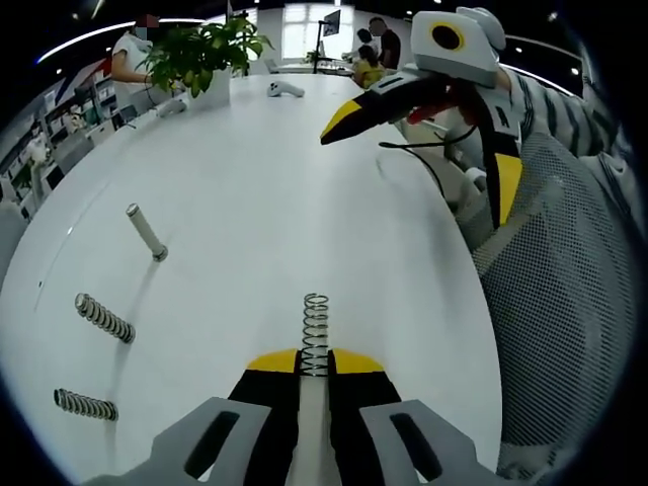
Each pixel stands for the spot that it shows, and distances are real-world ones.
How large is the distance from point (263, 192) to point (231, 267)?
0.319 ft

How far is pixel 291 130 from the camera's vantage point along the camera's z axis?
1.117 ft

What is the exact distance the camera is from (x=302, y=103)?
19.14 inches

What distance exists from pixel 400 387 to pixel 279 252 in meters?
0.135

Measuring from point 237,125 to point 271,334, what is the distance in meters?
0.419

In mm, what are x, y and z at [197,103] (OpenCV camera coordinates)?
(-375, -458, 464)

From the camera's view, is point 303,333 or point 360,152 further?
point 360,152

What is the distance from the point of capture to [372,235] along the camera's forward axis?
189mm

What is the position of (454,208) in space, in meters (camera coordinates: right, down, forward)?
(0.553, -0.180, 0.743)

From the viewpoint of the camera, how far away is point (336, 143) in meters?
0.312

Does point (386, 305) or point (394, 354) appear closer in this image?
point (394, 354)

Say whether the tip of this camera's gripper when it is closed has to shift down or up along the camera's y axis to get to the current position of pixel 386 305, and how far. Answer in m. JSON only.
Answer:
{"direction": "up", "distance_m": 0.020}

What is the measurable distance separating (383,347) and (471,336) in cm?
8.1

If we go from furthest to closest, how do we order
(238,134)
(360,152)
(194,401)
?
1. (238,134)
2. (360,152)
3. (194,401)

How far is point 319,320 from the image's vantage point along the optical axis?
5.40 inches

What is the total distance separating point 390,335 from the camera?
133 mm

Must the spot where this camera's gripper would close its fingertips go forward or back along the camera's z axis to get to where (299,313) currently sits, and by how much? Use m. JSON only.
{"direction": "forward", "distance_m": 0.025}

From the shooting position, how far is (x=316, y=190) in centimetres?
22.4

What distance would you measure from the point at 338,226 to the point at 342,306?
78mm

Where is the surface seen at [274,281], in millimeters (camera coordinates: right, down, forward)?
(-33, 22, 154)

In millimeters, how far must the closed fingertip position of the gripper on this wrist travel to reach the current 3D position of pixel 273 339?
35

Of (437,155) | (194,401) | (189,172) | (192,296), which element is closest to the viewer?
(194,401)

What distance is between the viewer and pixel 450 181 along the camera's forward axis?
86.0 centimetres

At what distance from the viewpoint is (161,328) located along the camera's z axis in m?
0.120

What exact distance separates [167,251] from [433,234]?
0.261 metres

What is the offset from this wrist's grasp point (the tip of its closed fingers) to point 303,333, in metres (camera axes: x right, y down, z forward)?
(-0.014, -0.006, 0.015)
